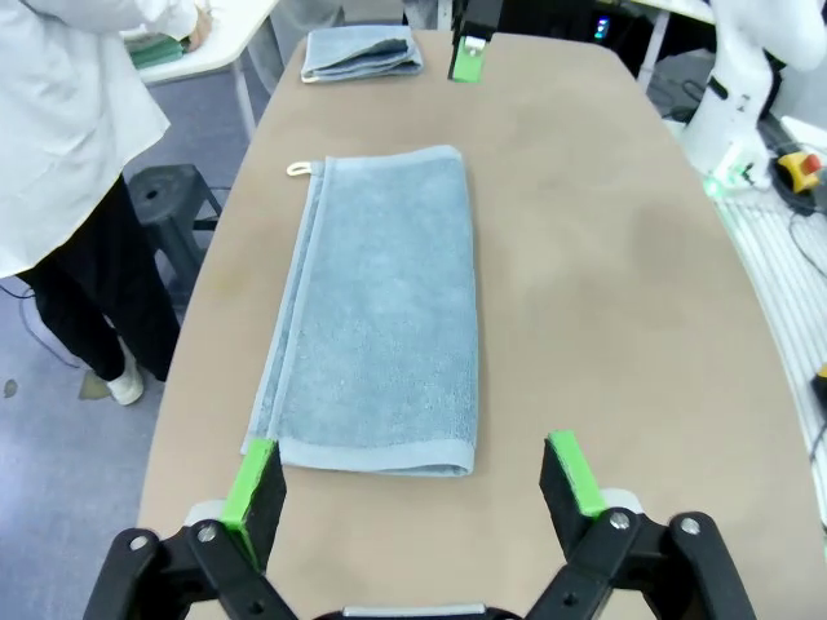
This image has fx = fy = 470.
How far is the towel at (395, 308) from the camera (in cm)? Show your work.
True size ≈ 17.5 cm
Endpoints: (281, 300), (476, 314)
Size in the image = √((476 - 281)² + (314 - 300)²) = 196 px
Distance from the camera = focal length · true size / size in the image = 470 · 17.5 / 196 = 42.0 cm
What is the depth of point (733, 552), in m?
0.281
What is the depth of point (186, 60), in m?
0.759
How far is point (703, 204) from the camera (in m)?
0.503
